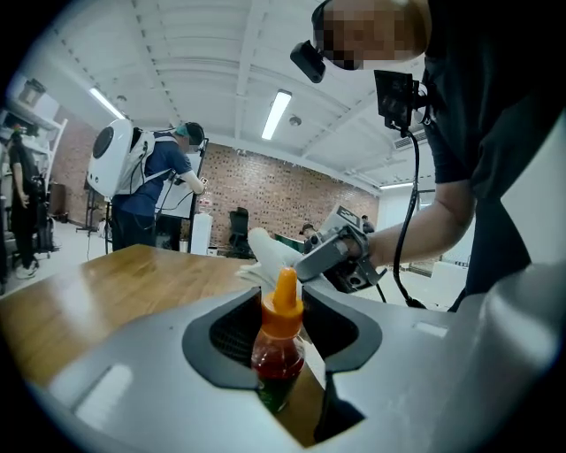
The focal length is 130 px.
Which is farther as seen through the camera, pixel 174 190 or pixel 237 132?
pixel 237 132

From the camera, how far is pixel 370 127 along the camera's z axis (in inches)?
77.88

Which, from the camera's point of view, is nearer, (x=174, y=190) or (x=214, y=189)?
(x=174, y=190)

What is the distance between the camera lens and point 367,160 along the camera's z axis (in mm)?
3052

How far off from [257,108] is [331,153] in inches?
84.51

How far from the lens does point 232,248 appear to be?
2798 mm

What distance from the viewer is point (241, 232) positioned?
8.297 ft

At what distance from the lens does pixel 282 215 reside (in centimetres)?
327.6

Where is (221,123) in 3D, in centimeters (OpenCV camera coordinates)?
(-138.8, -229.5, 246.4)

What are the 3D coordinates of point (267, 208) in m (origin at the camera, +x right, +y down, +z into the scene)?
(-0.359, -0.375, 3.152)

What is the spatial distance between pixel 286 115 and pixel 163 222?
3.04 m

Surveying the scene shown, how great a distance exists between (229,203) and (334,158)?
120.69 inches

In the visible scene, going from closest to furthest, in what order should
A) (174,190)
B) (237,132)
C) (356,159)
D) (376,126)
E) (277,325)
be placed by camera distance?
(277,325)
(174,190)
(376,126)
(237,132)
(356,159)

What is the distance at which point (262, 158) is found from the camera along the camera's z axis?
308.6 cm

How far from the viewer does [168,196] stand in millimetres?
1117

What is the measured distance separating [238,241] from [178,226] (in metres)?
1.28

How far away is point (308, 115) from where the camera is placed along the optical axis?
2.08m

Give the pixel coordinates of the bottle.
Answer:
(278, 346)
